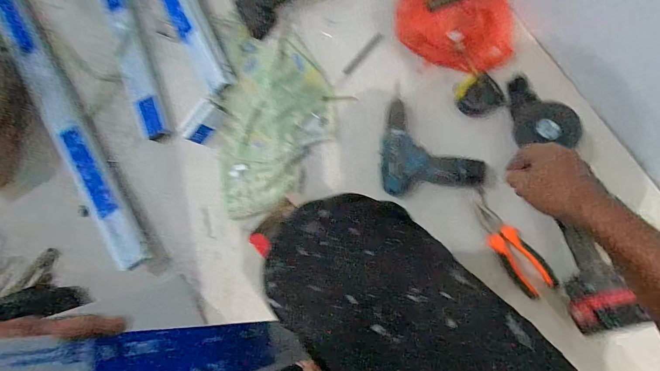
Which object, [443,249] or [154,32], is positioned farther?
[154,32]

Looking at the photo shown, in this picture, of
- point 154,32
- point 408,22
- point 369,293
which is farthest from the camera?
point 154,32

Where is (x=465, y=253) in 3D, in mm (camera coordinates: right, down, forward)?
(268, 135, 653)

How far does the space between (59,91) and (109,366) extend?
81.4cm

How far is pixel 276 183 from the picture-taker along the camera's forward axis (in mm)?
700

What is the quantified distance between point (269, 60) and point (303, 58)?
73 millimetres

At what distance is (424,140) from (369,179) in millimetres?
149

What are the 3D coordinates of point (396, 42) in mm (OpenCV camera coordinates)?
(137, -297, 683)

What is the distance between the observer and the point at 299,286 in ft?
1.060

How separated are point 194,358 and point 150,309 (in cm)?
55.6

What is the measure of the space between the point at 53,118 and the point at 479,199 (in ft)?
3.084

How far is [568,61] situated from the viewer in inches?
22.89

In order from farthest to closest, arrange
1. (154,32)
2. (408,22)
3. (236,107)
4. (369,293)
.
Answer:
(154,32) → (236,107) → (408,22) → (369,293)

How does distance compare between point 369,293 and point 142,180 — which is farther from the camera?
point 142,180

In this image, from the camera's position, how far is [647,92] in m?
0.509

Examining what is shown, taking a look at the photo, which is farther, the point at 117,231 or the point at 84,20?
the point at 84,20

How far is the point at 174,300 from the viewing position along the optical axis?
2.445 feet

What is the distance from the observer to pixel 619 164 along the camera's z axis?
57.5cm

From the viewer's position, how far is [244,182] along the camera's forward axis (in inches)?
27.86

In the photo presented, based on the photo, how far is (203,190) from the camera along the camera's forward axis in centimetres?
74.4

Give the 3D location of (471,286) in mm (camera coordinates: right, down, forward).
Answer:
(146, 105, 342)

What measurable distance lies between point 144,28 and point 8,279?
723 millimetres

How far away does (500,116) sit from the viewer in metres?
0.626
